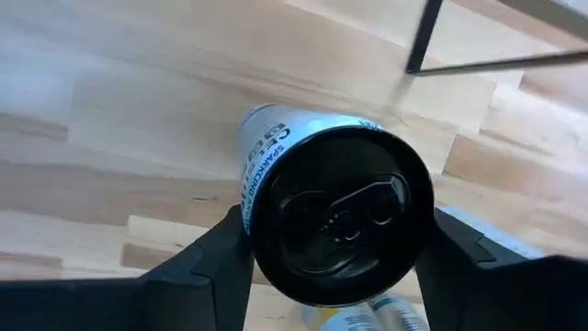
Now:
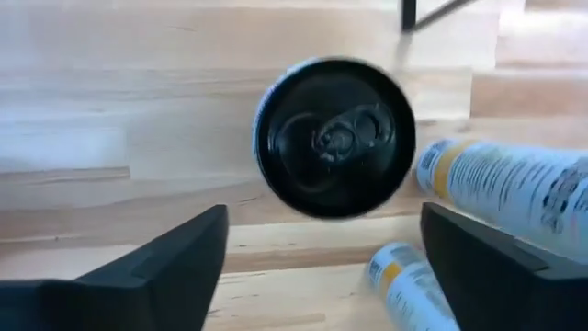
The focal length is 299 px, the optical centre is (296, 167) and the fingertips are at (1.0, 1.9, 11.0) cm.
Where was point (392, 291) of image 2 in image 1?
[325, 329]
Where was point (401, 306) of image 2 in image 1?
out of view
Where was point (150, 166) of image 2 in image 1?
[94, 134]
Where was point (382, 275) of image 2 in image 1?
[317, 310]
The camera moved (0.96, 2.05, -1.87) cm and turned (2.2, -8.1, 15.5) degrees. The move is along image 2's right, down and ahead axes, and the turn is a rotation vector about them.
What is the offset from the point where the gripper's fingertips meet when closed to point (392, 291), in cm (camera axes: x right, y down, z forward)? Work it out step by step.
Match in image 1: (325, 329)
Lens distortion: small
Without the rotation = (325, 329) rotated by (-2.2, 8.1, -15.5) degrees = (416, 330)
Disparity in y = 330 - 291 = 39 px
Pixels from centre = 330 - 167 = 163 px
Depth = (focal length * move down - pixels from centre * move ahead) / disparity = (299 * 2.05 - 163 * (-1.87)) / 39 = (612.95 - (-304.81)) / 39 = 917.76 / 39 = 23.5 cm
Right of the camera ~ 7.7 cm
Down from the camera ~ 9.8 cm
From the fingertips = (right, down, depth) - fingertips = (7.7, 9.8, 23.5) - (1.0, 1.9, 11.0) = (6.7, 7.9, 12.5) cm
If I closed now, would that point be between the fingertips? no
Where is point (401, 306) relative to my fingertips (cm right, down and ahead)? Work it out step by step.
Match in image 1: out of view, so can't triangulate
Depth by eye ~ 21.3 cm
Right of the camera ~ 7.6 cm
Down from the camera ~ 10.0 cm
From the fingertips = (right, down, depth) - fingertips = (7.6, 10.0, 21.3) - (1.0, 1.9, 11.0) = (6.6, 8.1, 10.3) cm
If I closed now, would that point be between the fingertips? no
